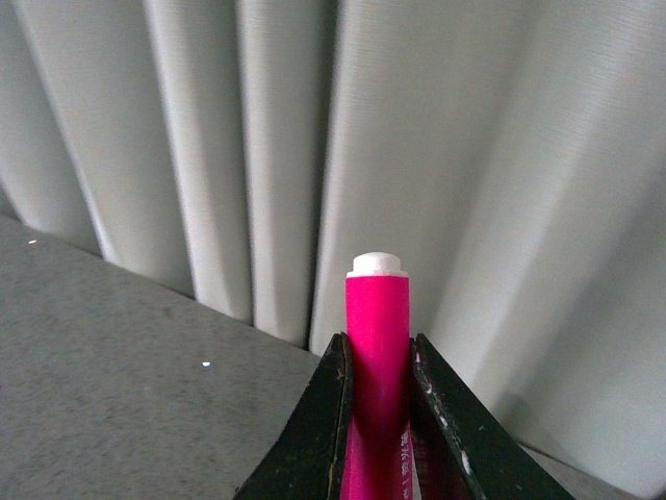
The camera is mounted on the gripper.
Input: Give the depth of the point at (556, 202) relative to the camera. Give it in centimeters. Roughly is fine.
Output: The depth is 21 centimeters.
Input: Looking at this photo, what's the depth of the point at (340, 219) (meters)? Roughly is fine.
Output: Looks like 0.27 meters.
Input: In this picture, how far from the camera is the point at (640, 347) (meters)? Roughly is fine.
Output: Maybe 0.28 meters.
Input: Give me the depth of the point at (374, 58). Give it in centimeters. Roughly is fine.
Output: Looks like 21 centimeters.
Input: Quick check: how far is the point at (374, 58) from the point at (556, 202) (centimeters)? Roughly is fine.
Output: Estimated: 12 centimeters.
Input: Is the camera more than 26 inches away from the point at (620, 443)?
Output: no
